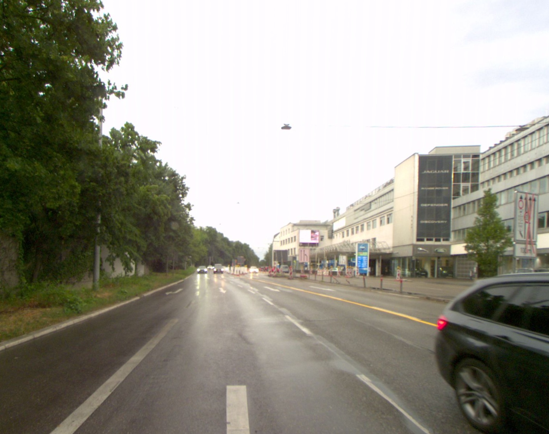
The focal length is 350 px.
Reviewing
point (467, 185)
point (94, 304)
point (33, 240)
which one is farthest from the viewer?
point (467, 185)

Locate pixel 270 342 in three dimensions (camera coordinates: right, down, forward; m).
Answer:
(-0.12, 2.73, 7.41)

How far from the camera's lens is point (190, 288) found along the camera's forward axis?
24.9 metres

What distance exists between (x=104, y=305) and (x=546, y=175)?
4342 cm

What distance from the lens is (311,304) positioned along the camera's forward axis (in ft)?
47.5

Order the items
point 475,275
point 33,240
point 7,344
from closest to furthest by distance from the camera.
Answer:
point 7,344 → point 33,240 → point 475,275

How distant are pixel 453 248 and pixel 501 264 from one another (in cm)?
1644

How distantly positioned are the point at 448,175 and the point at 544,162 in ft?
44.0

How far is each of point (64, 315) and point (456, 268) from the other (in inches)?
2283

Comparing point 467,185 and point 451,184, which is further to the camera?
point 467,185

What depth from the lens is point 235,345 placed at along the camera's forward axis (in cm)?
718

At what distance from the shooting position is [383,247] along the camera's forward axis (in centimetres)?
6513

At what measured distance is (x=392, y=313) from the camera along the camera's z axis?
12.0m

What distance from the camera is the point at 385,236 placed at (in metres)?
71.0

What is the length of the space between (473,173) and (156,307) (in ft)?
188

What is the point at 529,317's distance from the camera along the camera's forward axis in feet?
11.5

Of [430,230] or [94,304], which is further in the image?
[430,230]

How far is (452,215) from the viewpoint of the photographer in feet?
191

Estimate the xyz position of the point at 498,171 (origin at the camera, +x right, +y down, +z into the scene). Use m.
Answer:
(30.13, -5.67, 55.45)

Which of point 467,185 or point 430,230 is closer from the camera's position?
point 430,230

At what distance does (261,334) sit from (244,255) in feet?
225

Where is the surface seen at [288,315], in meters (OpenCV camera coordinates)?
(0.41, 3.22, 11.29)

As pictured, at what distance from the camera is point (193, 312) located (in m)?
12.3
